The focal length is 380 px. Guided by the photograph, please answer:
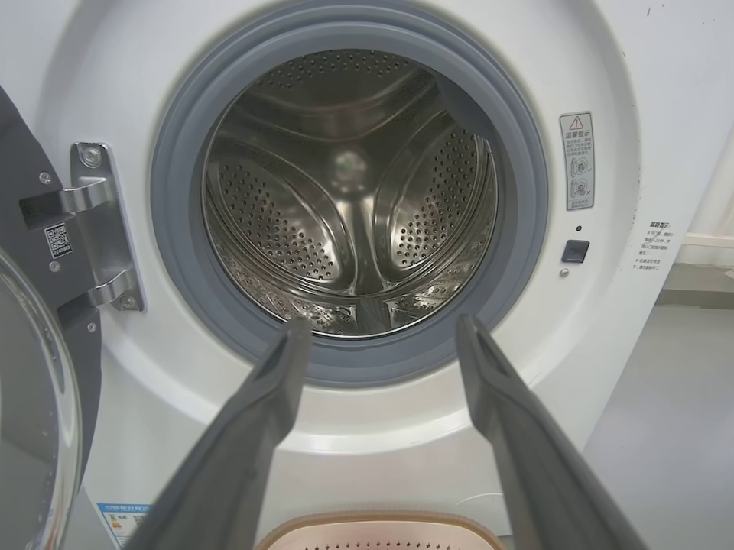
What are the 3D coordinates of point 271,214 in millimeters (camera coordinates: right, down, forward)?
(-159, -102, 635)

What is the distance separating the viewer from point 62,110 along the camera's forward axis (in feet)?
0.812

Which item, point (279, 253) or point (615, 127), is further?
point (279, 253)

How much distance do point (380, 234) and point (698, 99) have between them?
0.474 m

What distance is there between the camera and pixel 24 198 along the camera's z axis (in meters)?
0.215

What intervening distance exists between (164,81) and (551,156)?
11.43 inches

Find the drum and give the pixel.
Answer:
[352, 192]

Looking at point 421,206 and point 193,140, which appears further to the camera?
point 421,206

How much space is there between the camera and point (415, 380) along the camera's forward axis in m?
0.392

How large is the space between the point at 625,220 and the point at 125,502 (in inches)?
23.21

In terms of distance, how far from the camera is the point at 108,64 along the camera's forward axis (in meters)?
0.242

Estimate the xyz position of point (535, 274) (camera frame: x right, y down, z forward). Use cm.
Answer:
(15.8, 0.0, 34.3)

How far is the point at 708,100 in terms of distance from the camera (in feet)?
0.857

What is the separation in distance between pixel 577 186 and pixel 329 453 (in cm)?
35.8

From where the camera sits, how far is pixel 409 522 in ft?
1.406

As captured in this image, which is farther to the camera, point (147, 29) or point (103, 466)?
point (103, 466)

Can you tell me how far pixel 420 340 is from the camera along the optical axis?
39.3cm

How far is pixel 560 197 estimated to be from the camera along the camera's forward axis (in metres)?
0.308
